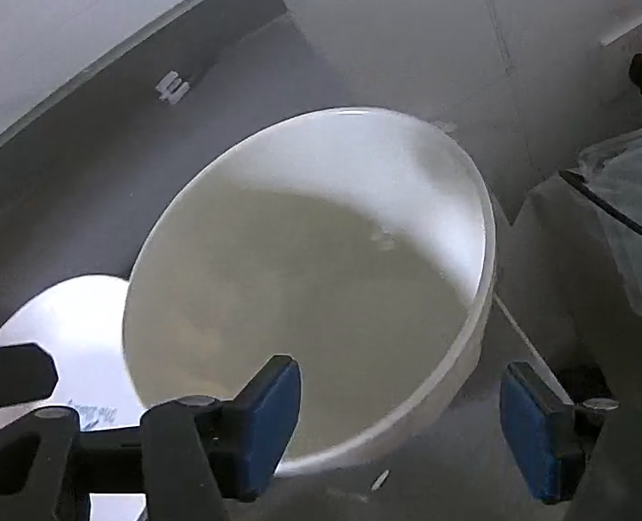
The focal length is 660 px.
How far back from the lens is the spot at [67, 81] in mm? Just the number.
481

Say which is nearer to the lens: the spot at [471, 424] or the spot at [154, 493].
spot at [154, 493]

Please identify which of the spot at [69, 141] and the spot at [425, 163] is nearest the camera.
spot at [425, 163]

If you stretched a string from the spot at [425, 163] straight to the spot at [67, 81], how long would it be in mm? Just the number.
345

